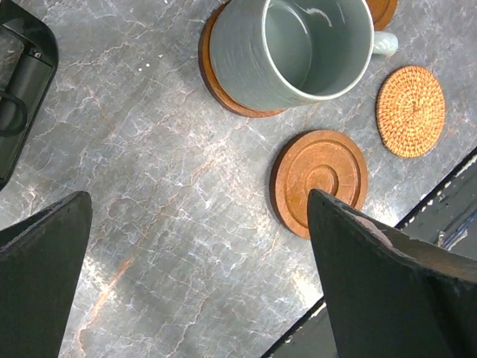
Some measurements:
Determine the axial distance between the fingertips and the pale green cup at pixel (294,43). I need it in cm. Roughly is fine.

Approx. 21 centimeters.

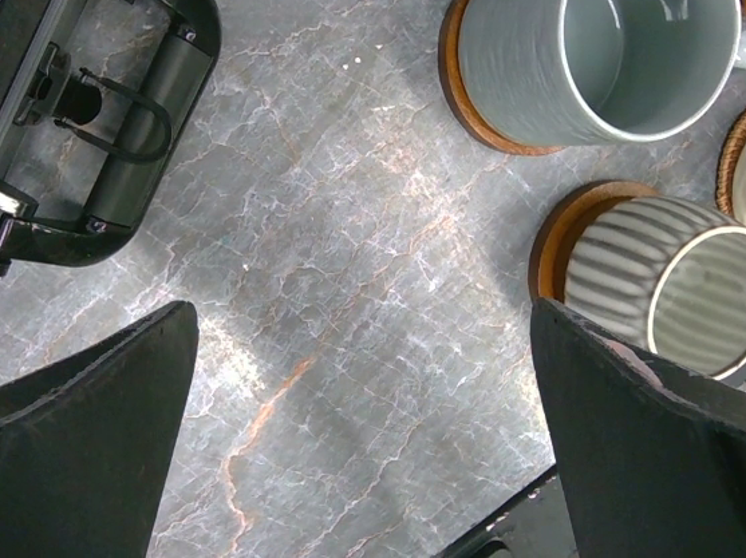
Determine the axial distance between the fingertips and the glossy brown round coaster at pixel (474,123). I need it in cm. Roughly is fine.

Approx. 17 centimeters.

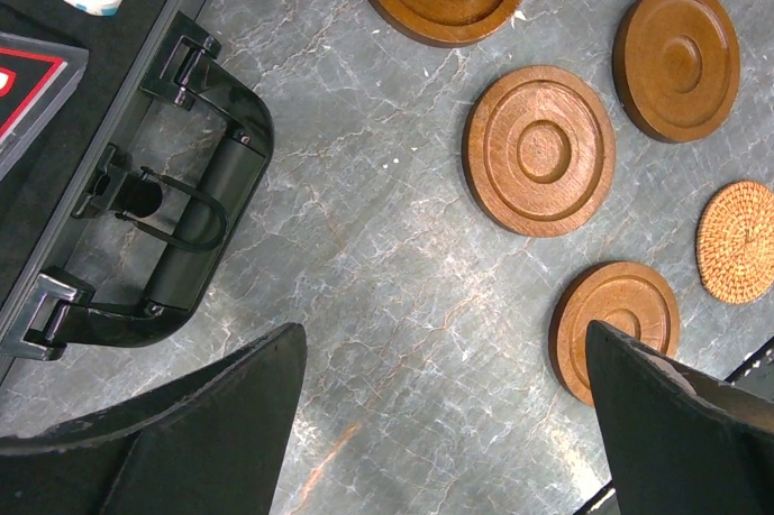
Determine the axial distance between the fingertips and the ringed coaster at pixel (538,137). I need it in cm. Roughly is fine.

Approx. 19 centimeters.

